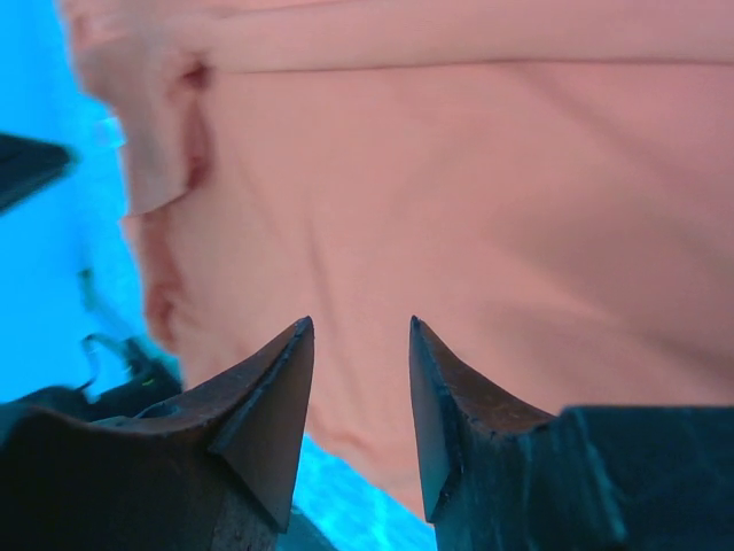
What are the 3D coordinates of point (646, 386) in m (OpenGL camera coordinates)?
(0.093, -0.039, -0.154)

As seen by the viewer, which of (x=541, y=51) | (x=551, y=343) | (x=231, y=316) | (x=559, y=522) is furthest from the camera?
(x=231, y=316)

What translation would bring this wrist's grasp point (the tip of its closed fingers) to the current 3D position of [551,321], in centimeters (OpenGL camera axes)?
(7.3, 0.0, -2.5)

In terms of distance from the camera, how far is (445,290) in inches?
8.10

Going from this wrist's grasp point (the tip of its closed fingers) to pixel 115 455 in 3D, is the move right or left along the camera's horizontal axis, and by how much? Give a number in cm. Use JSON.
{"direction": "left", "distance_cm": 2.0}

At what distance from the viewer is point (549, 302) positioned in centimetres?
17.2

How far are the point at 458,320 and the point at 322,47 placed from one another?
145mm

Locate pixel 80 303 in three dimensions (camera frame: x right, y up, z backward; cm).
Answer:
(-47.8, -4.9, -72.3)

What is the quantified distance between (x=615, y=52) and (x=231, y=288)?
30.0cm

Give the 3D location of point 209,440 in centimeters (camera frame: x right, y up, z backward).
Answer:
(-2.2, -2.2, -5.9)

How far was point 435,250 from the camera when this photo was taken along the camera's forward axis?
203 millimetres

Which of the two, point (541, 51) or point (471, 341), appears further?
point (471, 341)

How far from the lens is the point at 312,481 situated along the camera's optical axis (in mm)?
347

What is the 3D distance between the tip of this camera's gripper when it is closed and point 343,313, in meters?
0.114

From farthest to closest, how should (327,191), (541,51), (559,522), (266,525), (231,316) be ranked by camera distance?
(231,316) > (327,191) > (541,51) > (266,525) > (559,522)

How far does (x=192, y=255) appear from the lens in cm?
39.1

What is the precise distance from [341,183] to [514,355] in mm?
120

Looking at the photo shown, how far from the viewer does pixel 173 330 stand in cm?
42.3

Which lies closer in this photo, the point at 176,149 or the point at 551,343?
the point at 551,343

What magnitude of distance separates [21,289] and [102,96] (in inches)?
16.78

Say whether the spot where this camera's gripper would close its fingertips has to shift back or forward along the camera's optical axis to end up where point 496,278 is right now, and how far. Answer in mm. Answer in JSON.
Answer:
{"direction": "forward", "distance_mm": 36}

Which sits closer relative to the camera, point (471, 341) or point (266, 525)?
point (266, 525)

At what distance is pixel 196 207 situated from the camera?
35.9 centimetres

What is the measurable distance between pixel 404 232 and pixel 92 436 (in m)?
0.181

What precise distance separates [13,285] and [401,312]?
26.90 inches

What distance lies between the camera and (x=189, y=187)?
1.147 feet

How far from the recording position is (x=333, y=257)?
0.835 ft
